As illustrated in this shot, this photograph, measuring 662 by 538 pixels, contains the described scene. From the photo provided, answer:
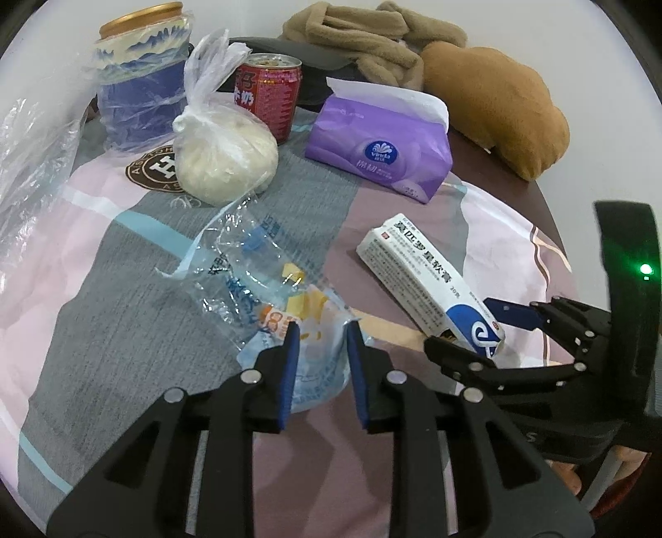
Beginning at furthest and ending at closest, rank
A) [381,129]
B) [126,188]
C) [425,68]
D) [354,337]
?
[425,68]
[381,129]
[126,188]
[354,337]

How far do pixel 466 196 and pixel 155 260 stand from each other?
323 mm

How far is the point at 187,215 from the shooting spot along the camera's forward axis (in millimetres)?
163

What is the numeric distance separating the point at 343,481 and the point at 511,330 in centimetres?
19.6

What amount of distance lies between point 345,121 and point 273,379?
207mm

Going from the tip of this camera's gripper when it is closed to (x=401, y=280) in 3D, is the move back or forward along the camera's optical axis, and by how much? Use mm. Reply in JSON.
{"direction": "forward", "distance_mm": 33}

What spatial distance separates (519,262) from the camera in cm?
24.0

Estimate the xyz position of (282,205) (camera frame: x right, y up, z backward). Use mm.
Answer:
(-30, 48, -194)

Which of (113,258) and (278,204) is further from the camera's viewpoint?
(278,204)

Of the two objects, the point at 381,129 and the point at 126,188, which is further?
the point at 381,129

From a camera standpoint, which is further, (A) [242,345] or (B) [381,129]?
(B) [381,129]

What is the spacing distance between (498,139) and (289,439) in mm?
585

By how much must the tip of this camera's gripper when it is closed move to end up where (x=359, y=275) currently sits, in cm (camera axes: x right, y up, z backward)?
(2.7, 2.9, -4.8)

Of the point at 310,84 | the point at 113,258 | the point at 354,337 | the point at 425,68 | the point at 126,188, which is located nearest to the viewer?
the point at 354,337

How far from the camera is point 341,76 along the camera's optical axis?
0.271 m

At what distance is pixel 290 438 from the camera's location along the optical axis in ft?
0.379

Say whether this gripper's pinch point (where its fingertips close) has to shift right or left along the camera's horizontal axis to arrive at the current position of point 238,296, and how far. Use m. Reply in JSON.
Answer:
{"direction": "left", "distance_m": 0.049}

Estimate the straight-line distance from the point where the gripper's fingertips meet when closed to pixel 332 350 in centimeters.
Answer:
1.2

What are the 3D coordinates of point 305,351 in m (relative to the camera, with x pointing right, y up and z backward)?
(-0.008, -0.045, -0.128)

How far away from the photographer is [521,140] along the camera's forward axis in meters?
0.345

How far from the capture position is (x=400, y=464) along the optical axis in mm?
44

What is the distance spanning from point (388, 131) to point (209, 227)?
168 millimetres

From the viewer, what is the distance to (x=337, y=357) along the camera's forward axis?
0.119 metres

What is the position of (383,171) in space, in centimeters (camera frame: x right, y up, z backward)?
(5.8, 8.9, -21.9)

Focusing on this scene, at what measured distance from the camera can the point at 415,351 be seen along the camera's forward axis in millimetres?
159

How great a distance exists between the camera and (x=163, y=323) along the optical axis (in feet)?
0.417

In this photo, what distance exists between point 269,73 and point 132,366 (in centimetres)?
23.9
